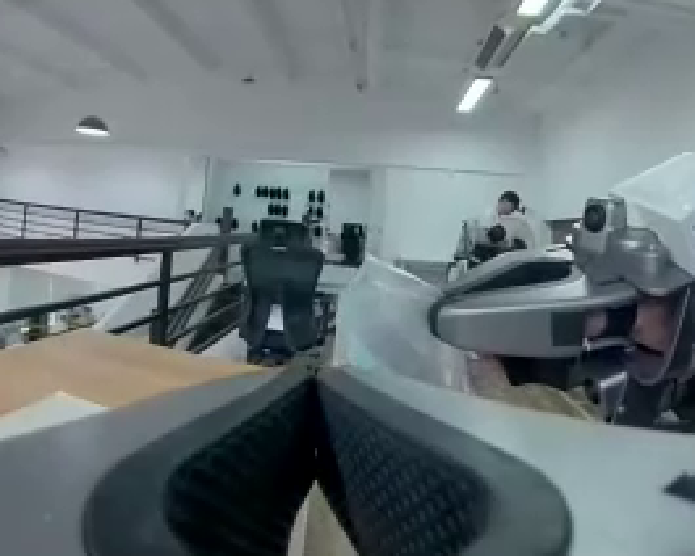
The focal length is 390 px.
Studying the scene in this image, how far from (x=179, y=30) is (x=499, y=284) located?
5384mm

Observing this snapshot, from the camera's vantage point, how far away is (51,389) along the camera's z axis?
75.3cm

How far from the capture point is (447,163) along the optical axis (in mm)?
5653

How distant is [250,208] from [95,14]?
136.71 inches

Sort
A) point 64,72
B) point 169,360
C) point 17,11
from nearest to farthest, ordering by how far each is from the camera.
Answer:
point 169,360, point 17,11, point 64,72

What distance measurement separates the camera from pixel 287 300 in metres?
2.58

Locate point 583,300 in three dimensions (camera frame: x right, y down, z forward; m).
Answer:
(0.118, 0.015, 0.190)

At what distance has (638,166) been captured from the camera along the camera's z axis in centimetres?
347.7

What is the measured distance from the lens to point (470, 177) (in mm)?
5669

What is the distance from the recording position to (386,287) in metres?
0.22

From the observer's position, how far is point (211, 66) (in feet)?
16.48

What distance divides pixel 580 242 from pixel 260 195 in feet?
19.13

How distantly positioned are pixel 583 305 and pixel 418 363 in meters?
0.09

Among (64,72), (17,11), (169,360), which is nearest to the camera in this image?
(169,360)

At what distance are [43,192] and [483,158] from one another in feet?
23.32

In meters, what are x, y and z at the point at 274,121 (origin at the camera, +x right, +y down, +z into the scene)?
(-1.104, -2.325, 5.557)

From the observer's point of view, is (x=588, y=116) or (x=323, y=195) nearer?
(x=588, y=116)

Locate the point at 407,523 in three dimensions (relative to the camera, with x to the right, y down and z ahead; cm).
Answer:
(1.3, 5.1, 8.1)

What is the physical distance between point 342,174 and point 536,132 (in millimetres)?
3100

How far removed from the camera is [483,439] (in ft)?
0.25

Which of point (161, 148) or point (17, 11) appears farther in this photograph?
point (161, 148)

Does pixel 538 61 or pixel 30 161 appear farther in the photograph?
pixel 30 161

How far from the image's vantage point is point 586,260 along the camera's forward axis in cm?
22.5
